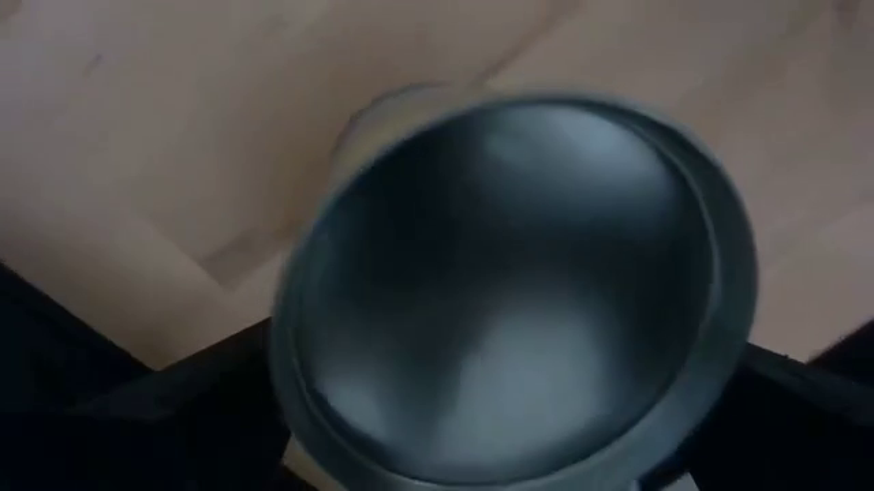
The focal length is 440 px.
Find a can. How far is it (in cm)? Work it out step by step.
Pixel: (519, 285)
Endpoints: (279, 289), (755, 289)
Apparent size = 755 - 279 = 476 px
Actual size ~ 7.6 cm
Depth = focal length * actual size / apparent size = 440 * 7.6 / 476 = 7.0 cm
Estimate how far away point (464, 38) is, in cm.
13.8
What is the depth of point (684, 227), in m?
0.070
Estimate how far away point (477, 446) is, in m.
0.080
